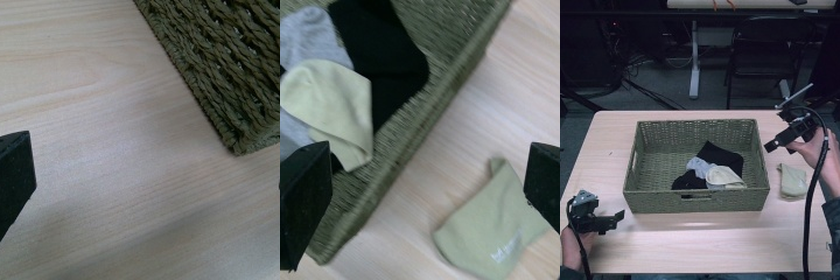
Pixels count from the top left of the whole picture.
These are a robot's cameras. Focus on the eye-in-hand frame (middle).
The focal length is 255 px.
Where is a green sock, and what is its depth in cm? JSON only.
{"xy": [491, 232], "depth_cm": 27.2}
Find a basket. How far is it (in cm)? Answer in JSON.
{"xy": [433, 110], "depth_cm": 18.1}
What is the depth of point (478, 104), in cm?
29.1
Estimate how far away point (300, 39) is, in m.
0.291
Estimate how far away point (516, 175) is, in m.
0.277
